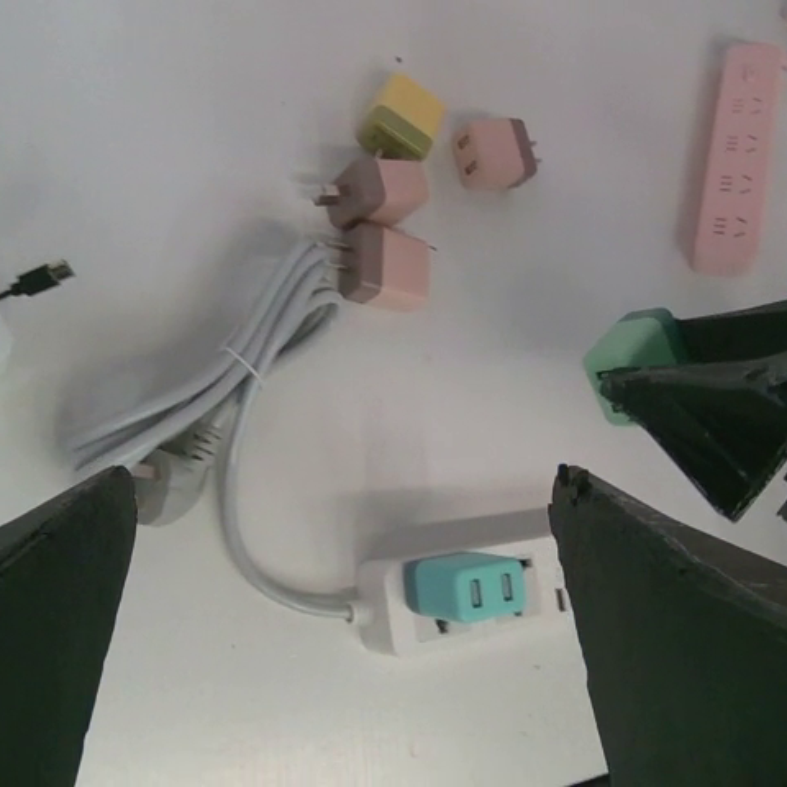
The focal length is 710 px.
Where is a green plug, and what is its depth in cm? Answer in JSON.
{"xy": [632, 345], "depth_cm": 31.8}
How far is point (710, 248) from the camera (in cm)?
54.3
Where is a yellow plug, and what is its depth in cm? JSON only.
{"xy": [400, 115], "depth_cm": 41.7}
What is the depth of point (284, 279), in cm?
35.7
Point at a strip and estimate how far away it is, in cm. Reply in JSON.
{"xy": [387, 617], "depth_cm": 34.9}
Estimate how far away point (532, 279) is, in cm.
47.6
